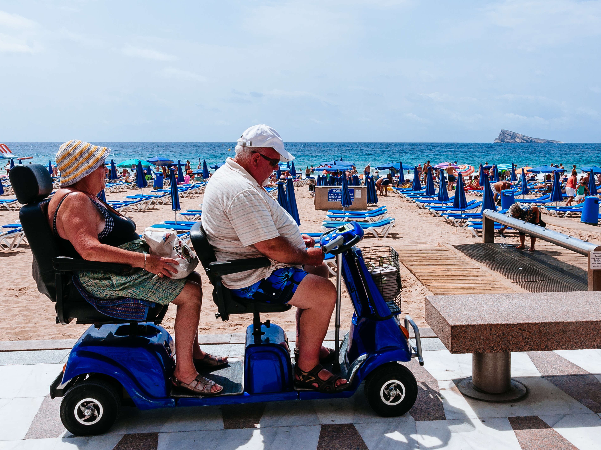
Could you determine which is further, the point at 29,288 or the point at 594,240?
the point at 594,240

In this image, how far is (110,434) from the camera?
2.63 meters

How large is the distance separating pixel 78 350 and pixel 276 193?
13.3m

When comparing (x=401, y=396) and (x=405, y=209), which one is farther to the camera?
(x=405, y=209)

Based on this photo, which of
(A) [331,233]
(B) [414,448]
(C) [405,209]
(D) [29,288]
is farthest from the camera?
(C) [405,209]

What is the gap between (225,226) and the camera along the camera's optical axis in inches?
106

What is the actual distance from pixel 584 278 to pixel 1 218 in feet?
49.1

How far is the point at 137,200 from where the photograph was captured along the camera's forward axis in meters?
17.2

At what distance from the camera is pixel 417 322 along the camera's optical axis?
468 centimetres

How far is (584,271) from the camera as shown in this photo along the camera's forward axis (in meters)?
6.54

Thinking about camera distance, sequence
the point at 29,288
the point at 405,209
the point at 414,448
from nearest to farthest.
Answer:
1. the point at 414,448
2. the point at 29,288
3. the point at 405,209

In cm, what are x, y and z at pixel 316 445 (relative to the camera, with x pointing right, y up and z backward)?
(8, -103, -249)

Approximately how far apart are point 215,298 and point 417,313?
2910 mm

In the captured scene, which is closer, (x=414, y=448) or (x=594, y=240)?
(x=414, y=448)

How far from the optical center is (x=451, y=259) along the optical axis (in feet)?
24.3

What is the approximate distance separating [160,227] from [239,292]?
23.3 ft

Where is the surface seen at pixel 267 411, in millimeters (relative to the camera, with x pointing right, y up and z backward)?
(-175, -1007, -2864)

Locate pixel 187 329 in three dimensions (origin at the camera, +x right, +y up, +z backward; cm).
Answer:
(-57, -53, -270)

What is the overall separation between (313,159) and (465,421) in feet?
223

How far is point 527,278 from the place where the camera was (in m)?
6.22

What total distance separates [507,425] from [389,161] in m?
66.4

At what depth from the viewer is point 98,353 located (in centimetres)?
262

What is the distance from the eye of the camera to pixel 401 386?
2693 mm
